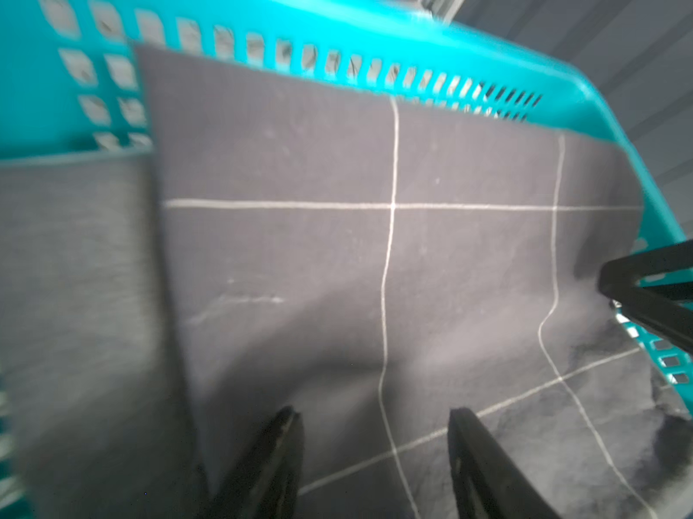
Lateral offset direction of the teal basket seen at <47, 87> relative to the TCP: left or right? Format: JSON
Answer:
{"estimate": "left"}
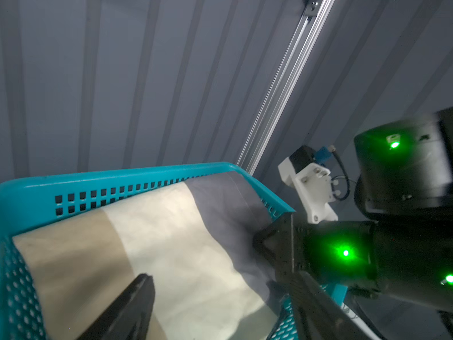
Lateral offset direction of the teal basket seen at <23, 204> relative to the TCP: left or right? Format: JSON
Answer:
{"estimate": "left"}
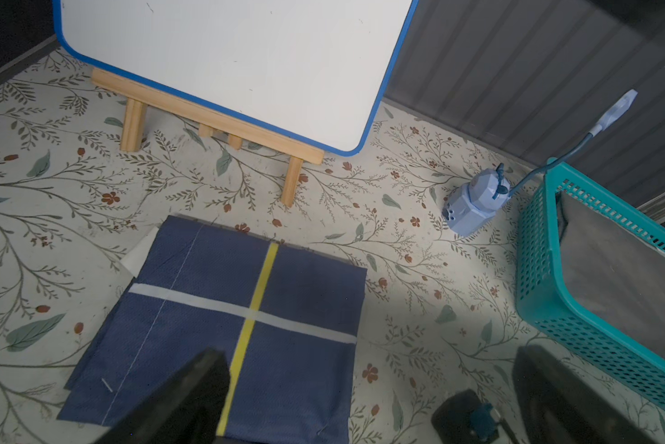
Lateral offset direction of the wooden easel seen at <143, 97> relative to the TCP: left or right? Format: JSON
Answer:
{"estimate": "left"}
